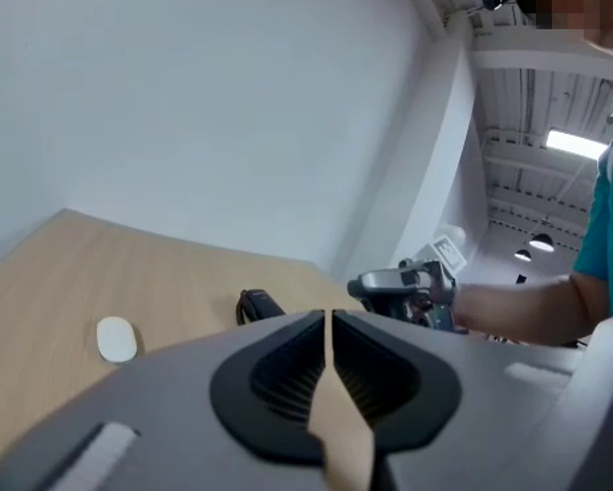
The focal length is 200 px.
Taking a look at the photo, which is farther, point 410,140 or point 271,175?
point 410,140

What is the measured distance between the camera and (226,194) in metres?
0.621

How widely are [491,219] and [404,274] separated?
212.69 inches

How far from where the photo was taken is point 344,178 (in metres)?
0.857

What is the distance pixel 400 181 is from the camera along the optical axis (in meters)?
0.922

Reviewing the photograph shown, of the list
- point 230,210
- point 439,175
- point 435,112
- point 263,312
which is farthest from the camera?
point 439,175

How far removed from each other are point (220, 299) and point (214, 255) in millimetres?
226

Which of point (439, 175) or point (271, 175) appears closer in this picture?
point (271, 175)

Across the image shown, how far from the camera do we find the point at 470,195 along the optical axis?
211.3cm

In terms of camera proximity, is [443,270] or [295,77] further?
[295,77]

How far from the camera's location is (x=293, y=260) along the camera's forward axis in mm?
877

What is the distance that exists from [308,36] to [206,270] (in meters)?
0.847

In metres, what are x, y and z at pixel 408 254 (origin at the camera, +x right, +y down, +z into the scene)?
(0.545, 0.057, 1.011)

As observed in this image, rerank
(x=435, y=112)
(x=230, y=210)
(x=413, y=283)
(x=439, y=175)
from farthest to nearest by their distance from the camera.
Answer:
(x=439, y=175) → (x=435, y=112) → (x=230, y=210) → (x=413, y=283)

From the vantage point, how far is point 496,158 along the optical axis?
1754 millimetres

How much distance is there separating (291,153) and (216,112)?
28.9cm

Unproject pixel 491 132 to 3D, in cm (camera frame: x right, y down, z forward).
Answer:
(225.2, -130.7, 161.7)

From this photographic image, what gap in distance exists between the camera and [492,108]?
127.7cm

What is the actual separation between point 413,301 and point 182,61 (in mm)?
775

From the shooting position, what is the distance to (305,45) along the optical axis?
0.502m

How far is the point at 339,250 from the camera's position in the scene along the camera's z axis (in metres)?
1.036

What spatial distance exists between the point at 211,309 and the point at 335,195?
26.79 inches

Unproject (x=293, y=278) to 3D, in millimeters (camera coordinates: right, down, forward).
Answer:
(-45, 115, 712)
